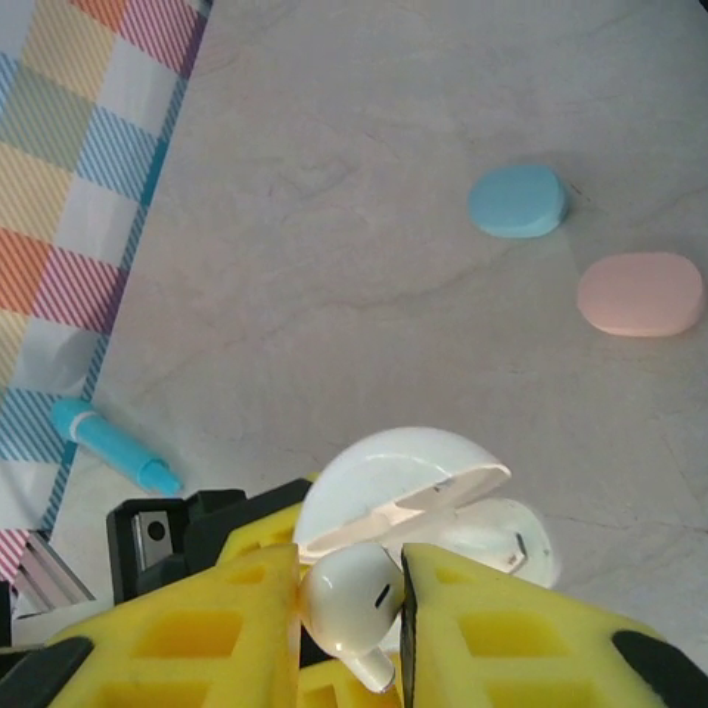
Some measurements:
Does the pink oval case seen at (632, 294) fit in 80mm of space side to side? True or false? True
Order the pink oval case seen at (632, 294) and the earbud seen at (353, 590) by distance to the camera: which is closest? earbud
